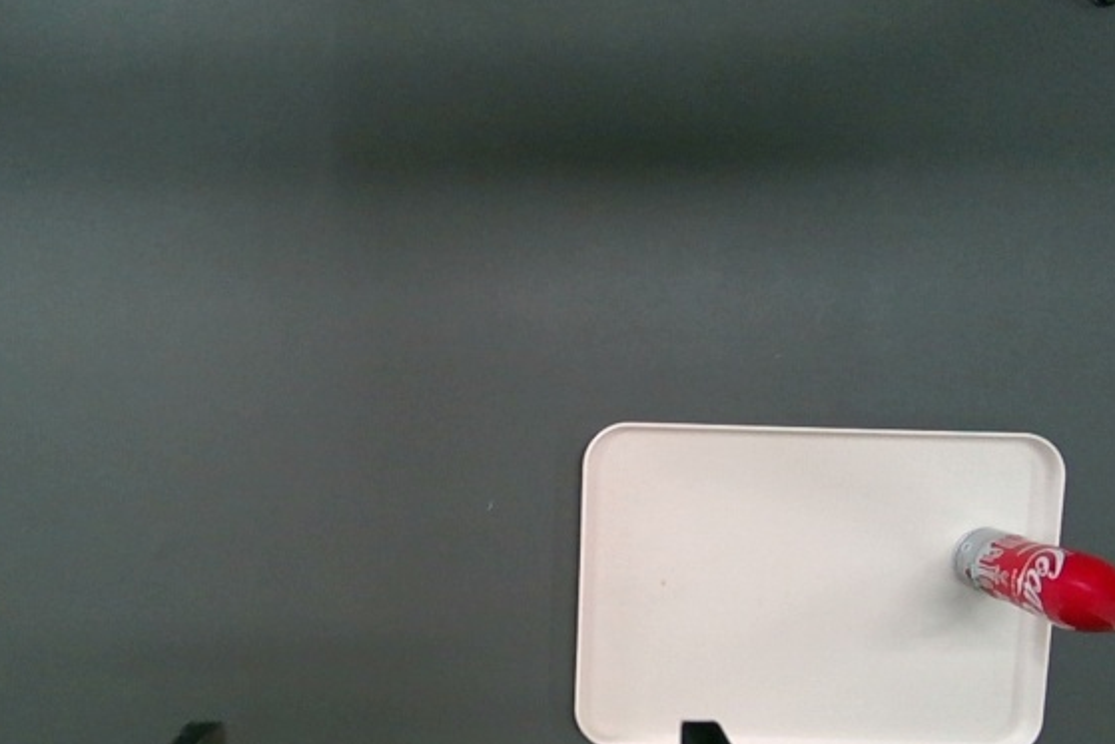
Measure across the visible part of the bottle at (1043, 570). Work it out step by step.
Real size ≈ 4.6 cm
Edge pixels: (1033, 610), (1051, 545)
Size in pixels = √((1051 − 1033)² + (610 − 545)²) = 67 px
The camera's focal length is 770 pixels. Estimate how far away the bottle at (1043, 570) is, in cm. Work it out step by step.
Depth = focal length × real size ÷ size in pixels = 770 × 4.6 ÷ 67 = 52.9 cm
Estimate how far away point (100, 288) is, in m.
0.60
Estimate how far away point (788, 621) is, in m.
0.62
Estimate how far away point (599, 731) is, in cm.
63.1
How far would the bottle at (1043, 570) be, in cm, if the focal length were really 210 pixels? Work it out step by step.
Depth = focal length × real size ÷ size in pixels = 210 × 4.6 ÷ 67 = 14.4 cm
